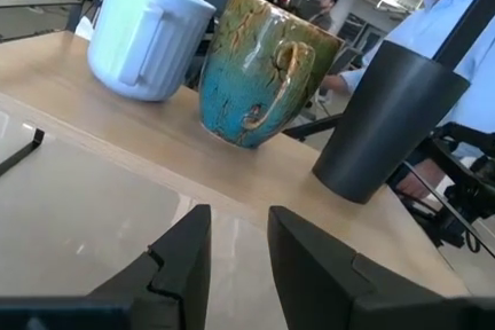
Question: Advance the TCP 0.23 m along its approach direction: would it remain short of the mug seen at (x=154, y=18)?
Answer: No

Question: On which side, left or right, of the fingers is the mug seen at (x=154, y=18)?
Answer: Left

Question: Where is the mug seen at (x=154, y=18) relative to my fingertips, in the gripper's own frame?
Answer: 0.048 m left / 0.057 m up / 0.182 m forward

